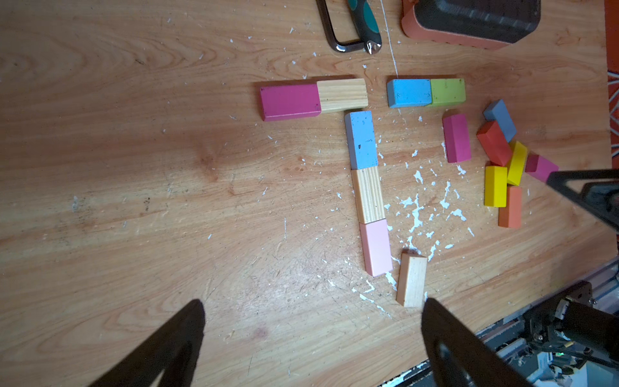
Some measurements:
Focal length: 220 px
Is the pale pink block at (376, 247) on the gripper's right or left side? right
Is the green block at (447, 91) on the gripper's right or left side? right
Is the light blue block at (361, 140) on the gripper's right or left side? right
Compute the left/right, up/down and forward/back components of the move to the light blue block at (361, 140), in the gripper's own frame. 2.2 inches right, 0.8 inches up, 7.1 inches forward
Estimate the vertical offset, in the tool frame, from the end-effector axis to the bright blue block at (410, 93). 2.5 inches up
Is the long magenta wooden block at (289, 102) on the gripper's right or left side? left
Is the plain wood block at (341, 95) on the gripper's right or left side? right
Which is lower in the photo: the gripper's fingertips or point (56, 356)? point (56, 356)
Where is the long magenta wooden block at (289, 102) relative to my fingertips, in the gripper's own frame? 0.9 inches left, 2.4 inches up, 6.7 inches forward
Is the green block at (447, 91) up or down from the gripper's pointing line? up
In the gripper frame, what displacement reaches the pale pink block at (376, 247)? 3.0 inches right, 3.4 inches down, 5.3 inches forward
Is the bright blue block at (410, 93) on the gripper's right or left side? right
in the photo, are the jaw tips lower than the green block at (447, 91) yes
